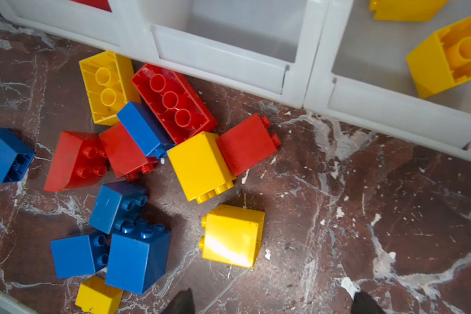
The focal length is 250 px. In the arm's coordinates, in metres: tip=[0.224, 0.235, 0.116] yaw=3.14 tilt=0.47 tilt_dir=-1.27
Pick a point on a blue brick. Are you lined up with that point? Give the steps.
Blue brick: pixel (79, 253)
Where the gripper would land: (286, 224)
Error right in the picture ≈ -0.176 m
Error up in the picture ≈ -0.025 m
Picture right, in the arm's axes = (cos(yaw), sin(yaw)) = (cos(3.14), sin(3.14)) = (-1.000, 0.002)
Picture up, in the arm's axes = (-sin(yaw), cos(yaw)) = (-0.002, -1.000)
Move = error right × picture right + error up × picture up = -0.176 × (-1.000, 0.002) + (-0.025) × (-0.002, -1.000) = (0.176, 0.025) m
Goal = tip + move = (0.224, 0.235) + (0.176, 0.025) = (0.400, 0.260) m
Distance to move = √(0.176² + 0.025²) = 0.178 m
Lined up (within 0.02 m)? 0.178 ≥ 0.02, so no
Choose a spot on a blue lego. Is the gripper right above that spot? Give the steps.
Blue lego: pixel (2, 154)
Where the gripper would land: (286, 224)
Error right in the picture ≈ -0.249 m
Error up in the picture ≈ 0.055 m
Picture right, in the arm's axes = (cos(yaw), sin(yaw)) = (cos(3.14), sin(3.14)) = (-1.000, 0.002)
Picture up, in the arm's axes = (-sin(yaw), cos(yaw)) = (-0.002, -1.000)
Move = error right × picture right + error up × picture up = -0.249 × (-1.000, 0.002) + 0.055 × (-0.002, -1.000) = (0.249, -0.055) m
Goal = tip + move = (0.224, 0.235) + (0.249, -0.055) = (0.473, 0.180) m
Distance to move = √(0.249² + (-0.055)²) = 0.255 m
Lined up (within 0.02 m)? 0.255 ≥ 0.02, so no
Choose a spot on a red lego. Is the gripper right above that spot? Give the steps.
Red lego: pixel (247, 145)
Where the gripper would land: (286, 224)
Error right in the picture ≈ -0.028 m
Error up in the picture ≈ 0.061 m
Picture right, in the arm's axes = (cos(yaw), sin(yaw)) = (cos(3.14), sin(3.14)) = (-1.000, 0.002)
Picture up, in the arm's axes = (-sin(yaw), cos(yaw)) = (-0.002, -1.000)
Move = error right × picture right + error up × picture up = -0.028 × (-1.000, 0.002) + 0.061 × (-0.002, -1.000) = (0.028, -0.061) m
Goal = tip + move = (0.224, 0.235) + (0.028, -0.061) = (0.252, 0.174) m
Distance to move = √(0.028² + (-0.061)²) = 0.067 m
Lined up (within 0.02 m)? 0.067 ≥ 0.02, so no
